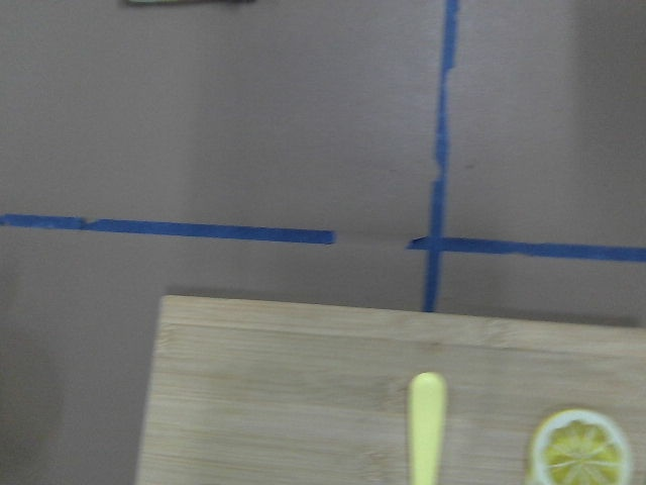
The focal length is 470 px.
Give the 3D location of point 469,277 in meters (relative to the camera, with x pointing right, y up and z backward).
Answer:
(0.102, -0.026, -0.328)

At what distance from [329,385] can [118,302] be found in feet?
0.554

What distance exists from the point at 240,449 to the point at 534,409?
0.193 meters

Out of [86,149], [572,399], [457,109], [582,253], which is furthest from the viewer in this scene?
[86,149]

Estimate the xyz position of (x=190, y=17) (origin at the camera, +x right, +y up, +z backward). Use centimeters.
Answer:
(-10.7, 17.9, -37.3)

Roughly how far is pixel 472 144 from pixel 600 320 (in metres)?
0.149

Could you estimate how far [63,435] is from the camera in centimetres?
33.9

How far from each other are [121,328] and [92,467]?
0.100m

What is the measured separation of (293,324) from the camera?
0.320m

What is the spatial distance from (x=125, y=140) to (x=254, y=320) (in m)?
0.176

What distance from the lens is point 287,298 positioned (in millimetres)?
337

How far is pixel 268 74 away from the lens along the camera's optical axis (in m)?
0.361

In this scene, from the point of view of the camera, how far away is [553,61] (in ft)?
1.122

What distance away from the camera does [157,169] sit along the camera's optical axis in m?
0.359

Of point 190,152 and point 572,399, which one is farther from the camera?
point 190,152

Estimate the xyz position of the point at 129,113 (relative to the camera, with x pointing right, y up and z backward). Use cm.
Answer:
(-15.3, 10.0, -36.7)

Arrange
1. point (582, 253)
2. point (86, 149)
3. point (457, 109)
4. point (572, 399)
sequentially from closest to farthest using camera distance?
point (572, 399) < point (582, 253) < point (457, 109) < point (86, 149)

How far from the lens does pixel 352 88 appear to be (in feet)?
1.160

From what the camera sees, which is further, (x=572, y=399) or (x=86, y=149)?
(x=86, y=149)

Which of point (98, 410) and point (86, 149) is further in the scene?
point (86, 149)

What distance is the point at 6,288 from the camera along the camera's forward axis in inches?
14.07

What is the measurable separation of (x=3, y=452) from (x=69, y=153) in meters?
0.229

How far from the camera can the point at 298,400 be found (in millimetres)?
313
